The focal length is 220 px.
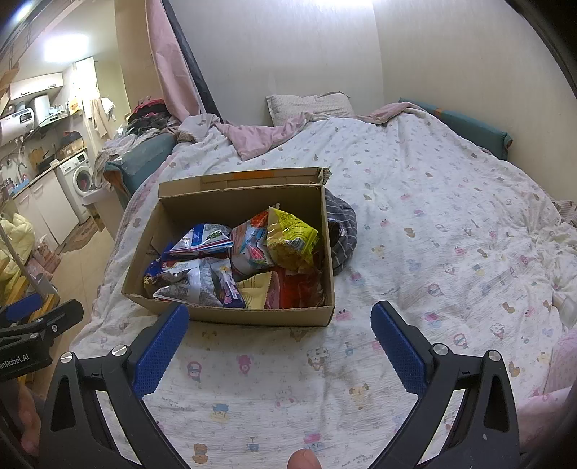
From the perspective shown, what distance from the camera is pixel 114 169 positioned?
467 mm

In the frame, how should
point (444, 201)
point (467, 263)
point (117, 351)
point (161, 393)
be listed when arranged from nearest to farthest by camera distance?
point (117, 351) < point (161, 393) < point (467, 263) < point (444, 201)

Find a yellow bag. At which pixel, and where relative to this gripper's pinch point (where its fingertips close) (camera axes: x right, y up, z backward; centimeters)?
[290,240], offset (1.2, 3.6, -12.2)

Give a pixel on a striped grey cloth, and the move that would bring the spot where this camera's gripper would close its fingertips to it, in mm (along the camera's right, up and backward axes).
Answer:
[343,235], offset (98, 44, -209)

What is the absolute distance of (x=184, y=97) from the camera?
3.041 ft

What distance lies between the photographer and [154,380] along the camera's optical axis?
0.211 ft

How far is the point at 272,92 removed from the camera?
139.9 cm

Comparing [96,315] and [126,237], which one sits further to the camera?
[126,237]

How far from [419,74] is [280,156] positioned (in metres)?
1.20

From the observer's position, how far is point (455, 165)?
58.3 cm

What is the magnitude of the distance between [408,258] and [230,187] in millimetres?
407

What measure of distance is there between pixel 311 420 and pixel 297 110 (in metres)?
1.61

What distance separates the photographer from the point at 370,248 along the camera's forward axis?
37.1 cm

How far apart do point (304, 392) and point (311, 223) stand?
26.0 centimetres

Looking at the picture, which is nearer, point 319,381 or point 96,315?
point 319,381

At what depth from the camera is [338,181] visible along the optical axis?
571 millimetres

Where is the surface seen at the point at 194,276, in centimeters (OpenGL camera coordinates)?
(-10.7, -4.6, -26.5)

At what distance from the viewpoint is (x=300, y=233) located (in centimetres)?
26.2

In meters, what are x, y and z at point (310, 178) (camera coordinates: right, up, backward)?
(0.069, 0.137, -0.483)
